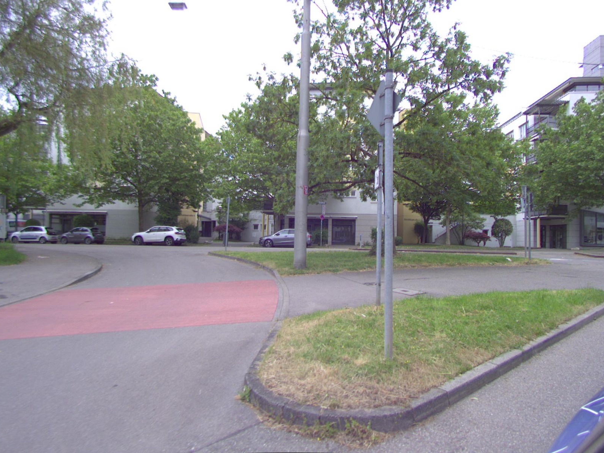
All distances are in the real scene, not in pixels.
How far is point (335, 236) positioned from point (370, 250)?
23745 mm

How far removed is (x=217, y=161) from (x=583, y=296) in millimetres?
27898

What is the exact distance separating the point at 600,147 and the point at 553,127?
6.55 m

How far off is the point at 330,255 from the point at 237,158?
16.3 m

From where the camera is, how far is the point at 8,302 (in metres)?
7.28

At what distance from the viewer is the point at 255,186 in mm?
30040

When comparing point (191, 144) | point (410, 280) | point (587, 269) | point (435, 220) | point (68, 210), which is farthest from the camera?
point (435, 220)

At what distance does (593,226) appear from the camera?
131 ft

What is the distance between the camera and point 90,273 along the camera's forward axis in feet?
36.7

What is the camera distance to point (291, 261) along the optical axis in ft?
44.2

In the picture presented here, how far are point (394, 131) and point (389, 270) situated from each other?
8.69 meters

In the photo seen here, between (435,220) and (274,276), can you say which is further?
(435,220)

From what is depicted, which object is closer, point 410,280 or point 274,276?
point 410,280

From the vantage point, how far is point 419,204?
120 feet

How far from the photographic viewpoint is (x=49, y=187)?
31.6m

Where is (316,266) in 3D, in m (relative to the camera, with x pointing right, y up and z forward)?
(0.49, -1.28, 12.65)

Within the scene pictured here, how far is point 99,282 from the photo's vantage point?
10.0 metres

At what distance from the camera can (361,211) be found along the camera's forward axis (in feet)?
126

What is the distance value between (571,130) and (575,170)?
172 inches

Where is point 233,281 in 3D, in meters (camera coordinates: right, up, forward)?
(-1.87, -1.43, 10.13)

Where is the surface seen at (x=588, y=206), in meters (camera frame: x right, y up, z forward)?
(23.34, 1.59, 31.14)

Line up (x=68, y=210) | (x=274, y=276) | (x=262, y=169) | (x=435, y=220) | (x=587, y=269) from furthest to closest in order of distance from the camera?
(x=435, y=220) → (x=68, y=210) → (x=262, y=169) → (x=587, y=269) → (x=274, y=276)

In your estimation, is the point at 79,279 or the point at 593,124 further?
the point at 593,124
